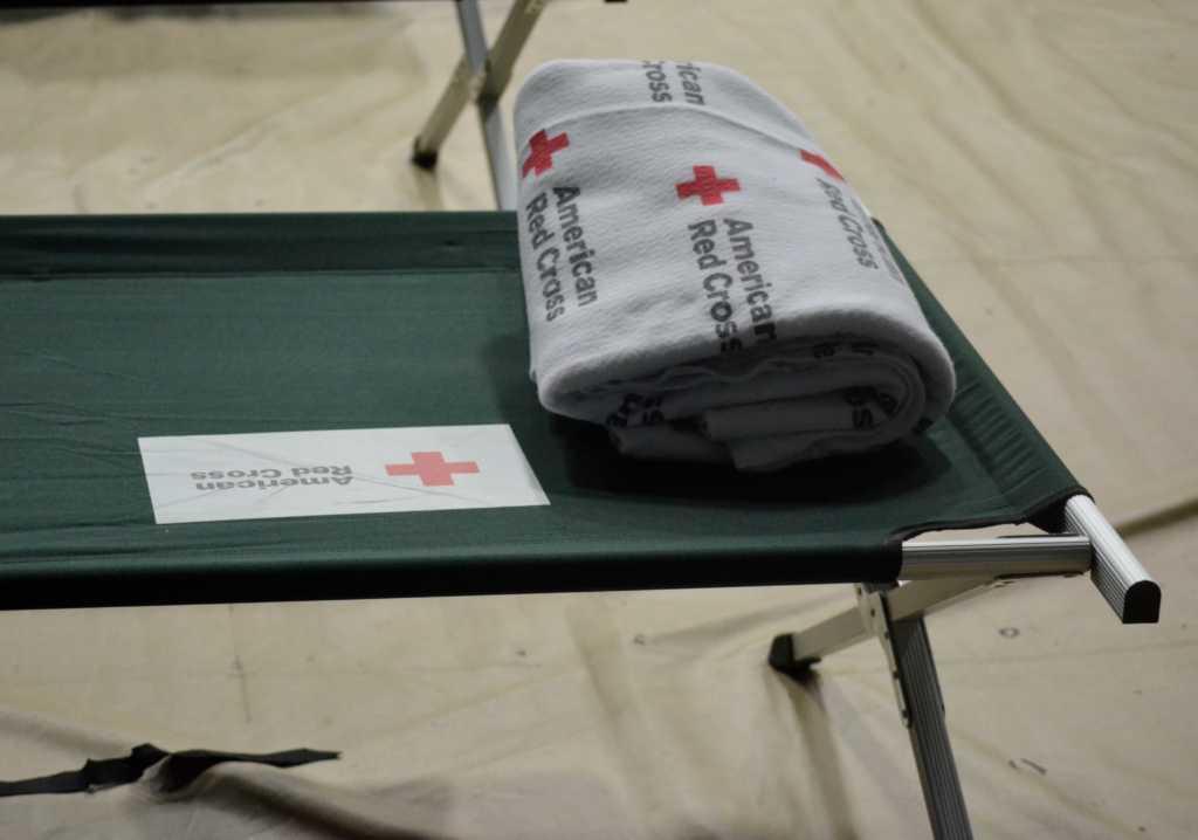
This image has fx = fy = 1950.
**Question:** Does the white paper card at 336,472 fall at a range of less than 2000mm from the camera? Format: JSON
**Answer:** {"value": true}

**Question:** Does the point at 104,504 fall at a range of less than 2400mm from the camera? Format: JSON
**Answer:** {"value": true}

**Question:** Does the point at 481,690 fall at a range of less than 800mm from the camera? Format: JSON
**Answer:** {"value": false}

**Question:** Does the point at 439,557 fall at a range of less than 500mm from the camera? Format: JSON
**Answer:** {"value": false}

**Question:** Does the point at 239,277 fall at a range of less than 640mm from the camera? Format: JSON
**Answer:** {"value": false}

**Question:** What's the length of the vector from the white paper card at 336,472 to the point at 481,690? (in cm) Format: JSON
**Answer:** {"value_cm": 34}

